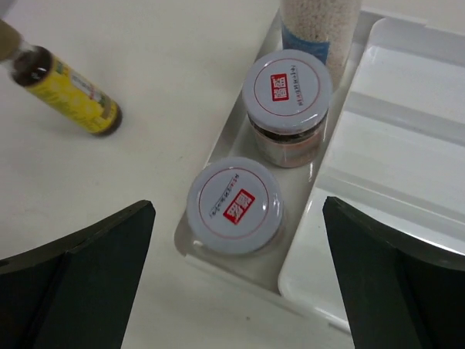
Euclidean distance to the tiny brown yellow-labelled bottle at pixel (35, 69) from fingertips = 20.5 cm
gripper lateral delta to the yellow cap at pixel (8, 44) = 16.2 cm to the left
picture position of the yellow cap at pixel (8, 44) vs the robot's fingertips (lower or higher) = higher
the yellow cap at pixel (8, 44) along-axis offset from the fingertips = 12.0 cm
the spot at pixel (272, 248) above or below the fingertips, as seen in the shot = below
